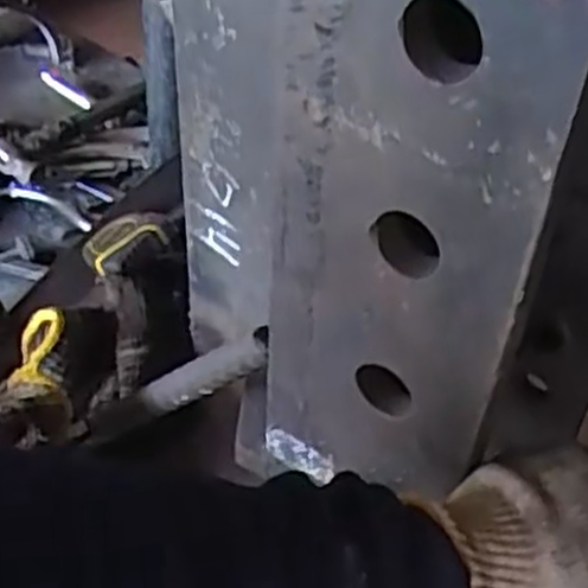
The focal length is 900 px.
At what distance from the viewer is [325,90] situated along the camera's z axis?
0.35m

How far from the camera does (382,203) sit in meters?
0.36

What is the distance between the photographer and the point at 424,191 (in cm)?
34.4

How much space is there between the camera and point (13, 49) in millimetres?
996

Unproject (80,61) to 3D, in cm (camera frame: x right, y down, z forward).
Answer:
(-22.6, -25.0, 99.4)

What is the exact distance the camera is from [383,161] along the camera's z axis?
0.35 meters

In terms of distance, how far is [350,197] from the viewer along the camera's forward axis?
0.37 m

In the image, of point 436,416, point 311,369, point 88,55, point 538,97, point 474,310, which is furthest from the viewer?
point 88,55

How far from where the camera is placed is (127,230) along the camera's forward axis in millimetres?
712

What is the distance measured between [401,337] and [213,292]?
0.24 m

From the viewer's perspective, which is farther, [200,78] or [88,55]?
[88,55]

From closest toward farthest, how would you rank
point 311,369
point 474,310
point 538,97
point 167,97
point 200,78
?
point 538,97, point 474,310, point 311,369, point 200,78, point 167,97

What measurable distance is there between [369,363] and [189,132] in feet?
0.66

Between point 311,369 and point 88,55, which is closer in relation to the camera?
point 311,369

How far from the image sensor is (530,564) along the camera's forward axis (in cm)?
36.8

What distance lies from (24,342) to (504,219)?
45.6 cm

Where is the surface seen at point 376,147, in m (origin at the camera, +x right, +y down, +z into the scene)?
(0.033, -0.057, 0.349)

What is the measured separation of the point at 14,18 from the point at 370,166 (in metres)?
0.71

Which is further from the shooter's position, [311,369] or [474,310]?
[311,369]

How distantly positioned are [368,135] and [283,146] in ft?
0.17

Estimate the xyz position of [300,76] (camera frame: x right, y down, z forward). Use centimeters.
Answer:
(0.3, -8.6, 35.5)

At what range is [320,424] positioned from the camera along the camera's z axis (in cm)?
48.4

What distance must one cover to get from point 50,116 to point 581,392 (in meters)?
0.54
